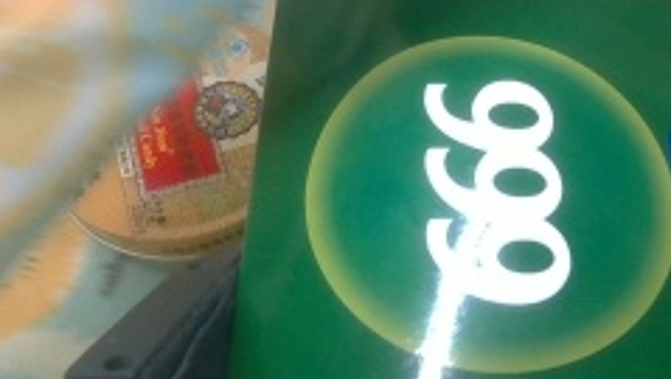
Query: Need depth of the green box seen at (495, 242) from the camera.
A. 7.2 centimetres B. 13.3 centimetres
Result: A. 7.2 centimetres
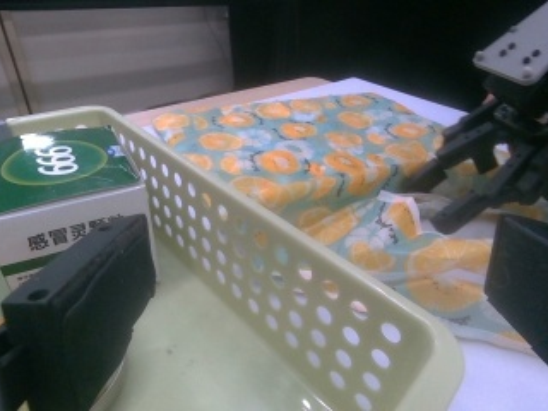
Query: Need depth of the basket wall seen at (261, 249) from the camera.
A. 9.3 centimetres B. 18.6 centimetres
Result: B. 18.6 centimetres
